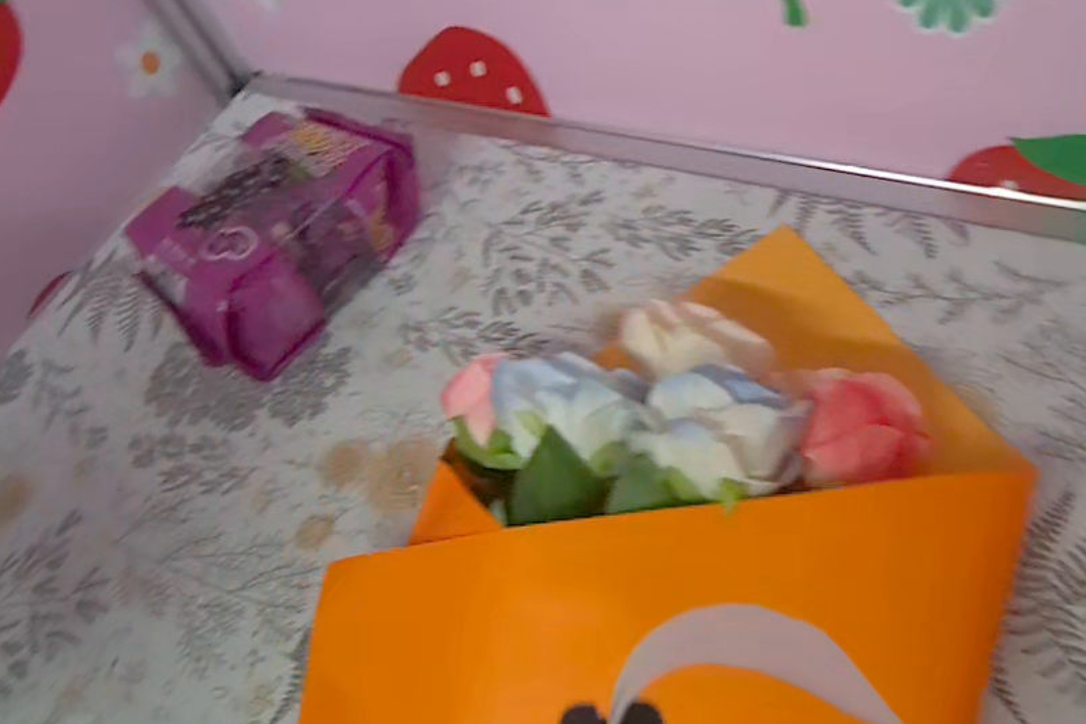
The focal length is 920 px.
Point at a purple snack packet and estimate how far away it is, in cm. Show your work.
Pixel: (261, 248)
Edge pixels: (176, 317), (406, 140)
Size in pixels = sqrt((406 - 176)^2 + (317 - 140)^2) = 290 px
True size: about 17.1 cm
Distance from the camera = focal length * true size / size in pixels = 920 * 17.1 / 290 = 54.2 cm
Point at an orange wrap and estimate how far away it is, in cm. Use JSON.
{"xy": [479, 628], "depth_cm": 38.8}
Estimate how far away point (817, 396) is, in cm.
40.2
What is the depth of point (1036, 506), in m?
0.404
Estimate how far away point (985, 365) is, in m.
0.452
